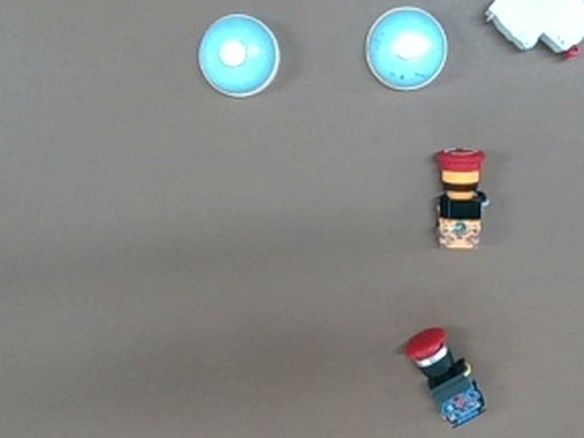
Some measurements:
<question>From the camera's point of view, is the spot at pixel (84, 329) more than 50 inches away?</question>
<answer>no</answer>
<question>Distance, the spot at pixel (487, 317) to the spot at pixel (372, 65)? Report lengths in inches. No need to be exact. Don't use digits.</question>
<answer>nine inches</answer>
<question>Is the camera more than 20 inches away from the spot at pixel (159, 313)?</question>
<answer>yes</answer>
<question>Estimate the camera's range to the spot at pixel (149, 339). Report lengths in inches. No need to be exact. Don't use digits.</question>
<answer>twenty-seven inches</answer>
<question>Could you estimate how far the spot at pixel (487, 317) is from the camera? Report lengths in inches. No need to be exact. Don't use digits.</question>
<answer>twenty-six inches</answer>
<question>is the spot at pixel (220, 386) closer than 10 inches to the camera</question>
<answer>no</answer>
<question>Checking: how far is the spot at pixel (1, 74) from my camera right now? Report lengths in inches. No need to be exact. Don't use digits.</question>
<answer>twenty-seven inches</answer>
